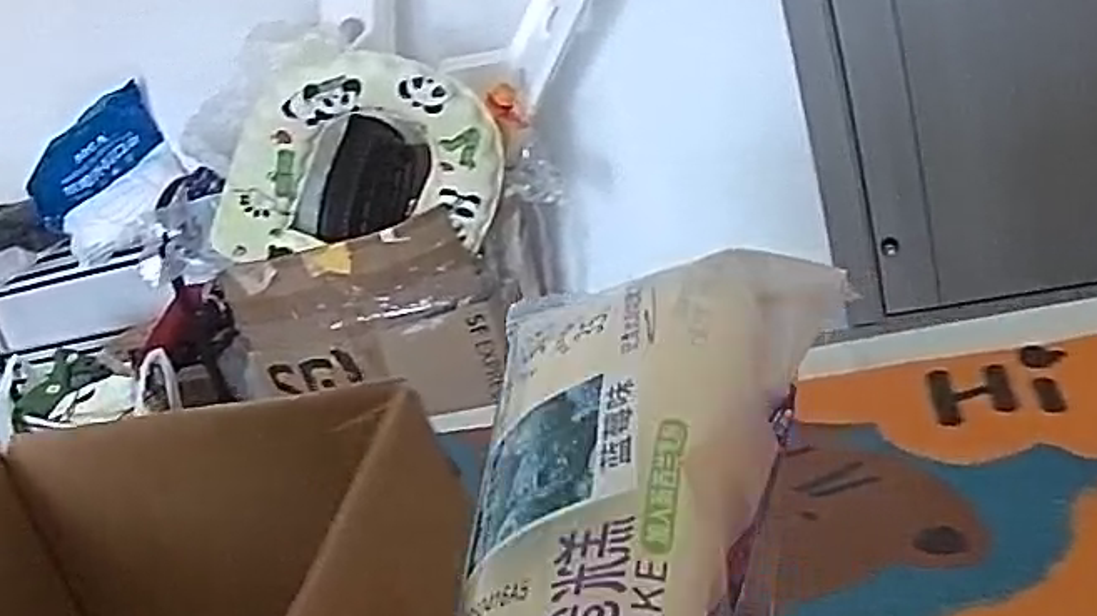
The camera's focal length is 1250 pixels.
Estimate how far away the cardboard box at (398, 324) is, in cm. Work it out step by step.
Actual span: about 39.8 cm
Edge pixels: (249, 364), (512, 294)
Span in pixels = sqrt((512 - 249)^2 + (364 - 294)^2) = 272 px
Distance from the camera = focal length * actual span / span in pixels = 1250 * 39.8 / 272 = 182.9 cm
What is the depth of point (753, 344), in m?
0.15
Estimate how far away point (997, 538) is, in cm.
37.1
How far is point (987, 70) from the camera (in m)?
1.75
